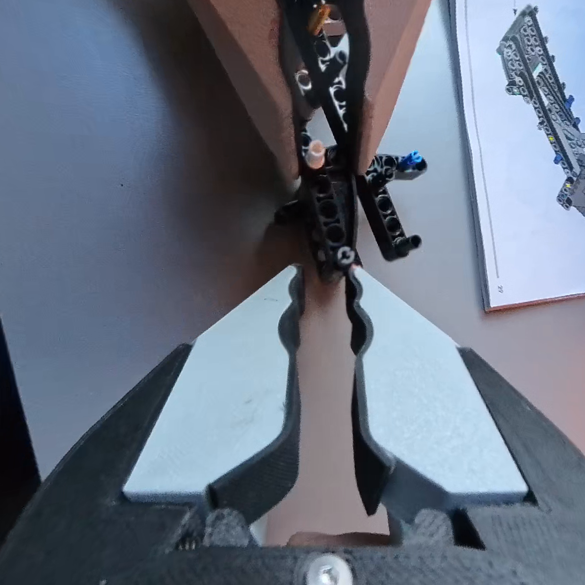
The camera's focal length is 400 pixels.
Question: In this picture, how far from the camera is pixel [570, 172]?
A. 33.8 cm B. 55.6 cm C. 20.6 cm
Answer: C

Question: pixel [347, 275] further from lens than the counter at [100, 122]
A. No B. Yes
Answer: A

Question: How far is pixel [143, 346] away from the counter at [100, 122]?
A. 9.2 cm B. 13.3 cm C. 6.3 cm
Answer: A

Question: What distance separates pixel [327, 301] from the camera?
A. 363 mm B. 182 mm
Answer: B

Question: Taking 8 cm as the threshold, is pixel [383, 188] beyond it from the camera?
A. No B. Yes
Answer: B

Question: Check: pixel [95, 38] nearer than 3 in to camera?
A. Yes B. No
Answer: B

